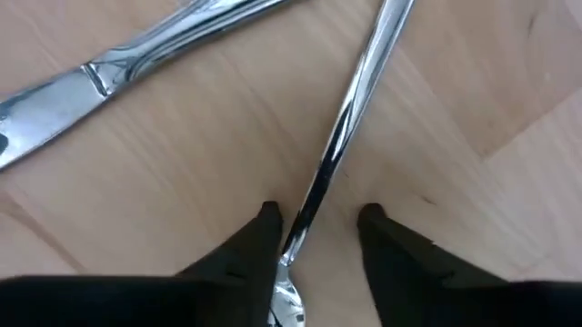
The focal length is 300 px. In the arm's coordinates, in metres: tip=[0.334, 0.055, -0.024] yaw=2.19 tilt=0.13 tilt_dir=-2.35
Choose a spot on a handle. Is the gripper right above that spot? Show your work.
Handle: at (304, 223)
Where the gripper would land: (321, 215)
Error right in the image ≈ -0.007 m
Error up in the image ≈ 0.004 m
Image right, in the arm's axes = (cos(yaw), sin(yaw)) = (cos(2.19), sin(2.19)) = (-0.580, 0.814)
Image up, in the arm's axes = (-sin(yaw), cos(yaw)) = (-0.814, -0.580)
Move = error right × image right + error up × image up = -0.007 × (-0.580, 0.814) + 0.004 × (-0.814, -0.580) = (0.001, -0.008) m
Goal = tip + move = (0.334, 0.055) + (0.001, -0.008) = (0.335, 0.047) m
Length of the move = √(0.001² + (-0.008)²) = 0.008 m
Lined up (within 0.02 m)? 0.008 < 0.02, so yes
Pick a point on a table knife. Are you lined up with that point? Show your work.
Table knife: at (91, 77)
Where the gripper would land: (321, 215)
Error right in the image ≈ -0.067 m
Error up in the image ≈ 0.049 m
Image right, in the arm's axes = (cos(yaw), sin(yaw)) = (cos(2.19), sin(2.19)) = (-0.580, 0.814)
Image up, in the arm's axes = (-sin(yaw), cos(yaw)) = (-0.814, -0.580)
Move = error right × image right + error up × image up = -0.067 × (-0.580, 0.814) + 0.049 × (-0.814, -0.580) = (-0.001, -0.083) m
Goal = tip + move = (0.334, 0.055) + (-0.001, -0.083) = (0.333, -0.028) m
Length of the move = √((-0.001)² + (-0.083)²) = 0.083 m
Lined up (within 0.02 m)? 0.083 ≥ 0.02, so no
